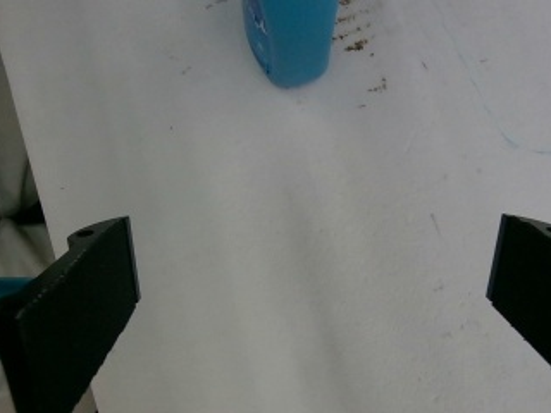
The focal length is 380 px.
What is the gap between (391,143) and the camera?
24.6 cm

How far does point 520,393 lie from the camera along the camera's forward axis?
0.728 ft

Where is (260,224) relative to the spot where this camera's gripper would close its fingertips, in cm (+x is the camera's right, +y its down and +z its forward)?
(-1.7, 0.5, 13.0)

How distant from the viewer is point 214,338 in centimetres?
23.4

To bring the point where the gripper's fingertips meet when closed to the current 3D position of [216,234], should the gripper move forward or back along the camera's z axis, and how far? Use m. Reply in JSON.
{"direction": "forward", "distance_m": 0.131}

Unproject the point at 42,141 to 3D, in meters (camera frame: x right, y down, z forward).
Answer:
(-0.163, -0.045, 0.257)

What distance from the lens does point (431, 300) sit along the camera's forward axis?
0.760 ft

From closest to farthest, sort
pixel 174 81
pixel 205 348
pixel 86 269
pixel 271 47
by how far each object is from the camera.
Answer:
pixel 86 269
pixel 271 47
pixel 205 348
pixel 174 81

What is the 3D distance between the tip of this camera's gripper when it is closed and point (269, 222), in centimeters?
13.1

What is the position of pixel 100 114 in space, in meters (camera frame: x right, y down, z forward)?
(-0.122, -0.064, 0.258)

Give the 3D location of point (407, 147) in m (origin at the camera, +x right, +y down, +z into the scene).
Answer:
(0.086, -0.039, 0.246)

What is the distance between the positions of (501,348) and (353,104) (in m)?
0.178

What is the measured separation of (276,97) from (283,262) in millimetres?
111

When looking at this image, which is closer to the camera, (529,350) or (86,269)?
(86,269)

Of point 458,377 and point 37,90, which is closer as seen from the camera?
point 458,377

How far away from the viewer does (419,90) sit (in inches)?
9.87

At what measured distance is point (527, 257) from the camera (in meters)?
0.086

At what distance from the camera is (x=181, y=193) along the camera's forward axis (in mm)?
248

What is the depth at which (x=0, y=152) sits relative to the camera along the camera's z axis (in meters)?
0.406

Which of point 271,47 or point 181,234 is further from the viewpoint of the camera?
point 181,234

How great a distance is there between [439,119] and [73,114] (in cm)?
25.0

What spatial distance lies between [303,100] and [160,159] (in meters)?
0.104

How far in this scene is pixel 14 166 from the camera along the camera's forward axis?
1.375ft

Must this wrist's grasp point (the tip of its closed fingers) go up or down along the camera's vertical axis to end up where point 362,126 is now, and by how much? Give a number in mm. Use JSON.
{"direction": "up", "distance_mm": 60}

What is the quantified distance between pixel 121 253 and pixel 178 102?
0.187m

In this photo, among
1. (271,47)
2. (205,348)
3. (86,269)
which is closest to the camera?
(86,269)
